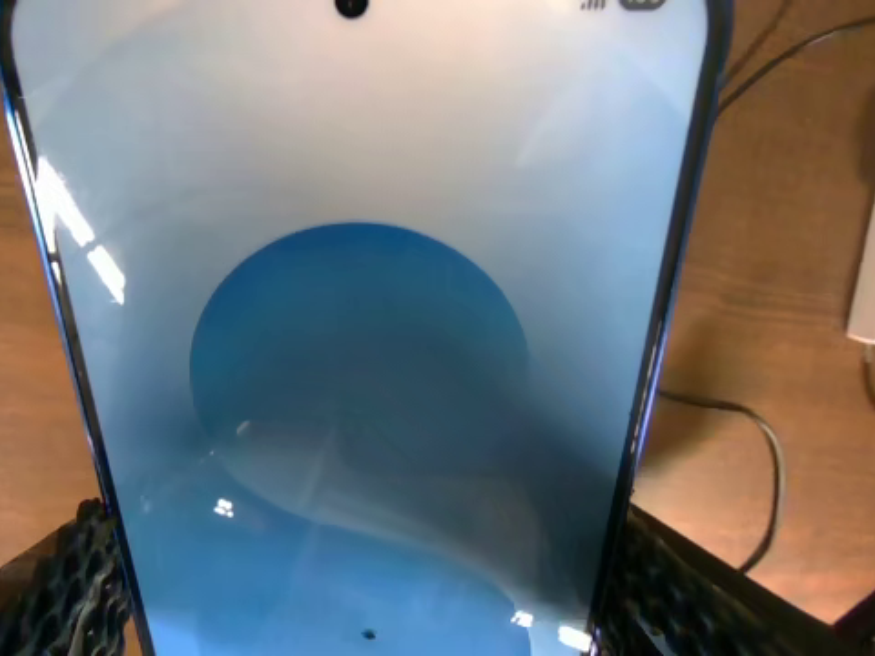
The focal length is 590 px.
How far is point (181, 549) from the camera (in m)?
0.088
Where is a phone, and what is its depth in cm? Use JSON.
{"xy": [361, 190], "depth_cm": 6.8}
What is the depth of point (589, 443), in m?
0.080
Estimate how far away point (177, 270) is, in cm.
7.2
